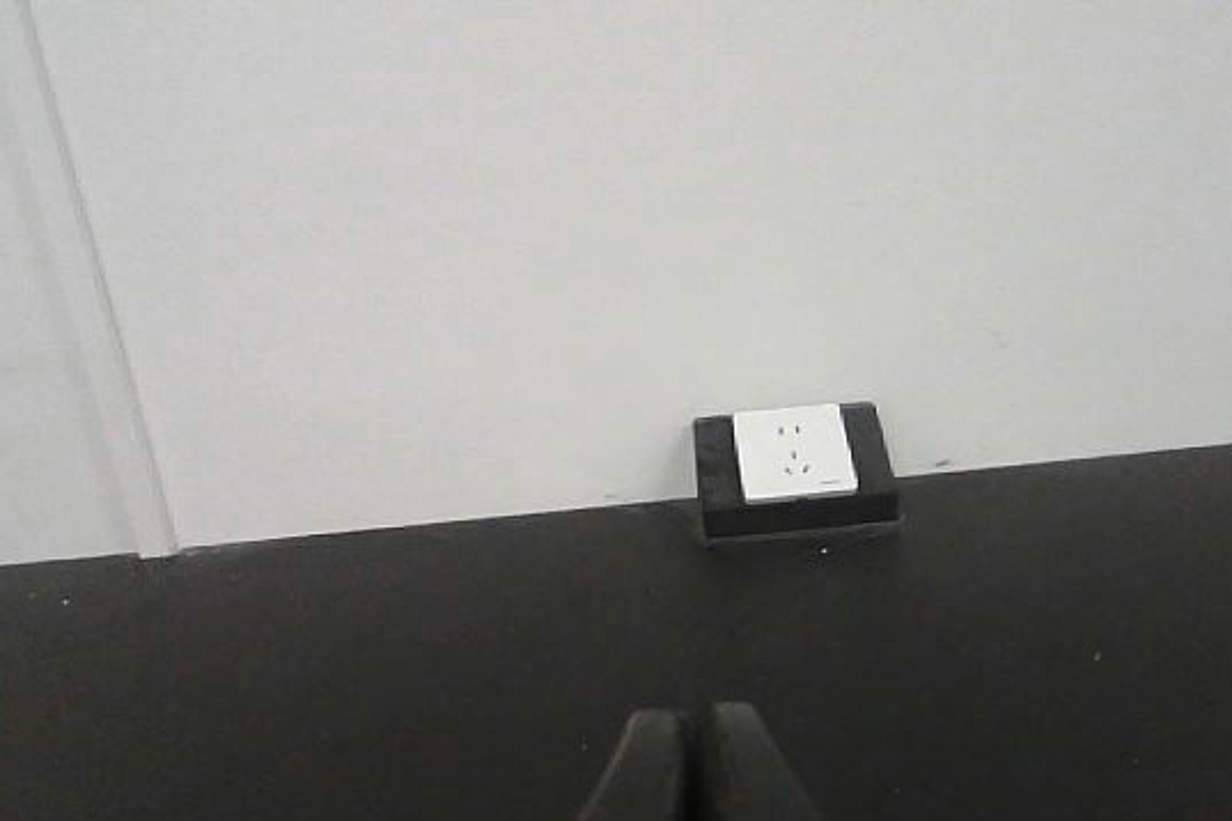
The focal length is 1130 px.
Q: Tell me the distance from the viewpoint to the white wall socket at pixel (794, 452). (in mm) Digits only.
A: 856
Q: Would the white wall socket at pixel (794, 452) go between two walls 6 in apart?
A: Yes.
